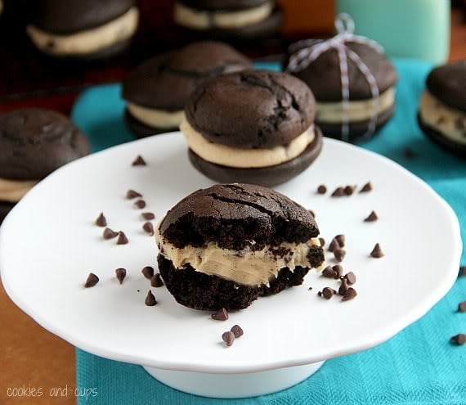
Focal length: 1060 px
> Tell me how far into the scene the chocolate cookie top at <237, 219> sits, measured from the camera. Report lengths in cm. Leave out the unit.
42.6
> Find the distance between the chocolate cookie bottom at <226, 289> and the camera. Report lengths in cm. Leave out the unit.
43.5
> Depth of the spot at <170, 251> from the viewer in cm? Leave out the unit.
43.6
> Tell me the distance from the viewpoint to the bitten whoopie pie at <235, 245>. Report lengths in cm. Leave out the unit.
43.0
> Say how far the bitten whoopie pie at <235, 245> is from the chocolate cookie bottom at <226, 289>. Report lengths in cm. Leave out the unit.
1.9
> Range to the cookie dough filling at <239, 260> in cm? Leave out the unit.
43.5
